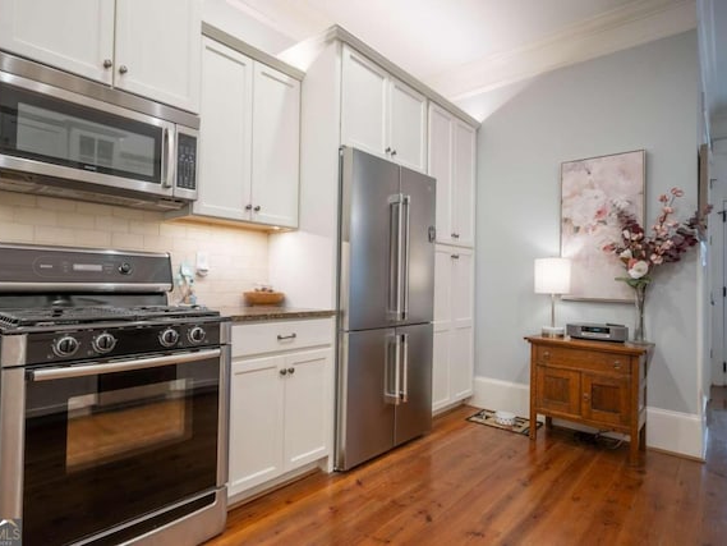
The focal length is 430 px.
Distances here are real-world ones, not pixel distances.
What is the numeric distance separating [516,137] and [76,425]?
371 cm

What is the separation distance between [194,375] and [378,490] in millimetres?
1188

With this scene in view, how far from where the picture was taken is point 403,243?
280 centimetres

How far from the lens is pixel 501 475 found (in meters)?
2.54

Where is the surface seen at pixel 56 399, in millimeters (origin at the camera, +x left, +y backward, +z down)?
(1017, -1396, 420)

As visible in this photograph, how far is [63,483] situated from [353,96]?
237 centimetres

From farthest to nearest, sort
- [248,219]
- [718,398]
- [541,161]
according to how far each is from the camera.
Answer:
[718,398] → [541,161] → [248,219]

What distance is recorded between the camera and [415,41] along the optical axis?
358 cm

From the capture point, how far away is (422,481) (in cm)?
242

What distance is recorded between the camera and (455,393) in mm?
3666

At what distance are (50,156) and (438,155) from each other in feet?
8.64

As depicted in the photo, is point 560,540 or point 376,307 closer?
point 560,540

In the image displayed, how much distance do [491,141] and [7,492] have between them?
395 centimetres

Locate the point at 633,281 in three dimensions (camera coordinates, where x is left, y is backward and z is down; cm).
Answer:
(-186, -304, 6)

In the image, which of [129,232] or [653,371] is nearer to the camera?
[129,232]

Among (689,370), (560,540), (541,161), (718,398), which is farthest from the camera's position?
(718,398)

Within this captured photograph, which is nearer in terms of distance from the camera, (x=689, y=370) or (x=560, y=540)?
(x=560, y=540)

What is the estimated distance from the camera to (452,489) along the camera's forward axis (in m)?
2.35

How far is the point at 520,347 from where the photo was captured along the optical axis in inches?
146

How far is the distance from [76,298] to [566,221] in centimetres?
334

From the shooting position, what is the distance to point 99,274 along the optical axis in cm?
202

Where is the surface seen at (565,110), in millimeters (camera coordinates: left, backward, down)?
(-1627, -3545, -1311)

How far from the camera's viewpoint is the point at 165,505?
5.53 ft
